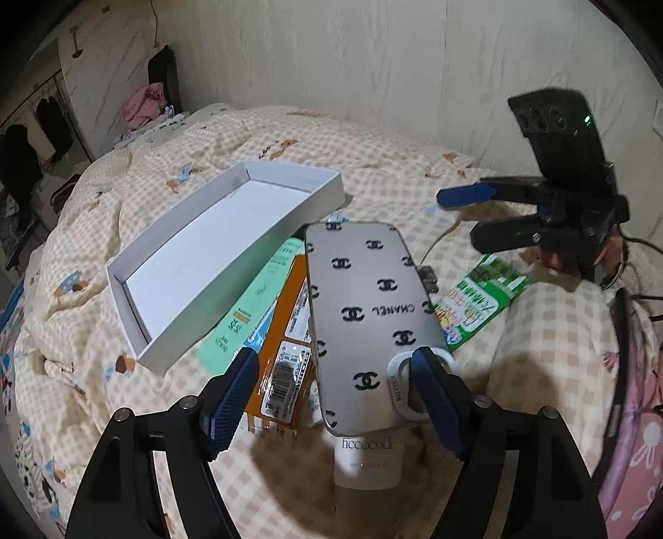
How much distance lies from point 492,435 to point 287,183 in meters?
0.29

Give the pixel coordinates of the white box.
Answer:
[216, 257]

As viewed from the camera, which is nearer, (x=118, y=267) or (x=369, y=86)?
(x=118, y=267)

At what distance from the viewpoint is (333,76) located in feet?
1.62

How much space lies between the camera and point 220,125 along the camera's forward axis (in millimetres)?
446

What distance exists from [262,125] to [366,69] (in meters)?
0.29

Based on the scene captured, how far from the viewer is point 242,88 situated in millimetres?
648

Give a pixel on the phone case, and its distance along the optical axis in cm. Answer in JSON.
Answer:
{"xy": [369, 315], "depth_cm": 13.0}

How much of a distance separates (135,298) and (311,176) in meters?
0.22

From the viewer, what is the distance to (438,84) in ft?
1.27

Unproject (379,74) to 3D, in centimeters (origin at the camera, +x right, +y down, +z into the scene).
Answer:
(10.3, -48.4, 43.8)

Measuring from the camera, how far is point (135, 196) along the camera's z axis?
31.8 centimetres

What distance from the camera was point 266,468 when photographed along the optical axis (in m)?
0.10

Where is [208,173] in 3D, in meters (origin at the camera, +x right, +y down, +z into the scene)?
(-0.184, -0.160, 0.312)

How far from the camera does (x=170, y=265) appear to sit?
21.7 cm

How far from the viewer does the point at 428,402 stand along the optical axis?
86 millimetres

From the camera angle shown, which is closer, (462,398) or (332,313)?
(462,398)

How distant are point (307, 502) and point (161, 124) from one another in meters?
1.25

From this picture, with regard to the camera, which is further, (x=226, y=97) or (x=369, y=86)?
(x=226, y=97)

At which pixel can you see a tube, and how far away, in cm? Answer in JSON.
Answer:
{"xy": [369, 460], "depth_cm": 9.2}
